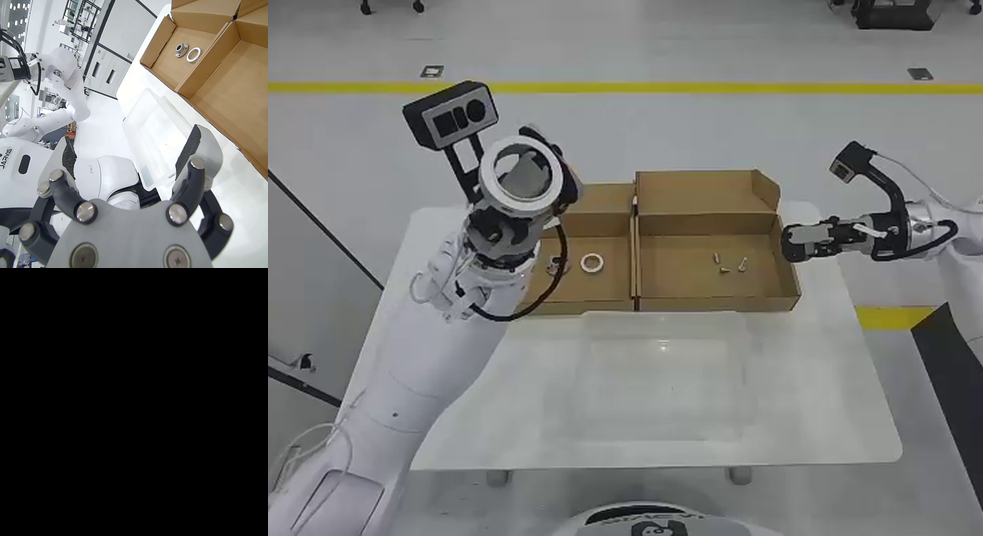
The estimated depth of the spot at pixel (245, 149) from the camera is 254mm.
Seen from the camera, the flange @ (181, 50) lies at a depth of 439mm.
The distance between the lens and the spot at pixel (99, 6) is 2937mm.
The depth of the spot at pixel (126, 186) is 547mm.
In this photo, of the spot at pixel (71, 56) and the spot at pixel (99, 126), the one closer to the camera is the spot at pixel (71, 56).
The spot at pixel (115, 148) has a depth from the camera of 2560mm.
